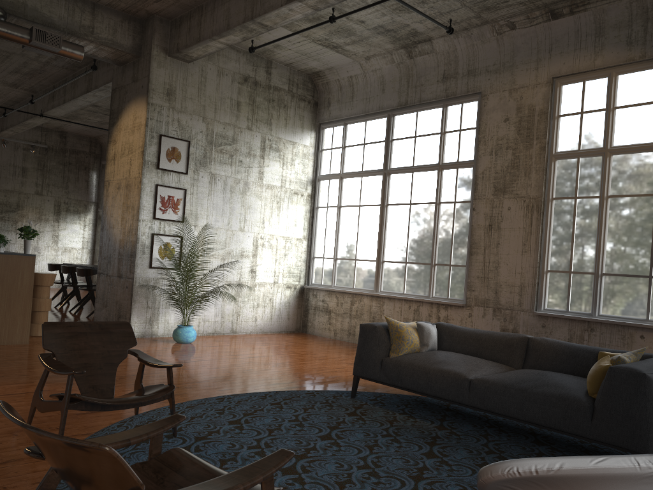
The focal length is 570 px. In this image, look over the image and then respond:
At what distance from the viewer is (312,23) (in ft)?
29.8

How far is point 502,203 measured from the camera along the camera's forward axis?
858 centimetres

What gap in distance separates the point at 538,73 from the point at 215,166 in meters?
5.52

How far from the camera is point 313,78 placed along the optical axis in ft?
38.1

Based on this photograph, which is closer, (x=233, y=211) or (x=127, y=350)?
(x=127, y=350)

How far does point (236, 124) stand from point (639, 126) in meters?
6.52

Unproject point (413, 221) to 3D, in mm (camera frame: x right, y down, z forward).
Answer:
(1521, -725, 9873)

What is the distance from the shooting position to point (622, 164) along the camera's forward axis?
743 centimetres

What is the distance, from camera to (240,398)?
5698 millimetres

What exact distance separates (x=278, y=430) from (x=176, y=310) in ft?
16.1

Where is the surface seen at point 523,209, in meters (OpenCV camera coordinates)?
(2.90, -0.79, 8.33)

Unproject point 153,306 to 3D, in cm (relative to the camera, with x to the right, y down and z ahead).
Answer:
(-289, 72, 942)

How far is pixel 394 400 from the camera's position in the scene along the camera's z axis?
610 centimetres

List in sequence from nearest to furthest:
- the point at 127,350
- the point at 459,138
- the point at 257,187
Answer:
the point at 127,350 → the point at 459,138 → the point at 257,187

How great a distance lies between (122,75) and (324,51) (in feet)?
11.8

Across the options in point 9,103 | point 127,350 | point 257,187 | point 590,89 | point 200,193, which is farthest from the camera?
point 9,103

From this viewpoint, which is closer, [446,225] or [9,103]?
[446,225]

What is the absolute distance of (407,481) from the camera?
3768mm

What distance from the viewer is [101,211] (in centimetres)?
1964

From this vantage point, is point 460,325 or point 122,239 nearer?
point 460,325

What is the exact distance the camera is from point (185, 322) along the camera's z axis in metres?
9.10

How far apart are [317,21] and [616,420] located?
7346mm

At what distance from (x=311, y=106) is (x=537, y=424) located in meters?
8.62
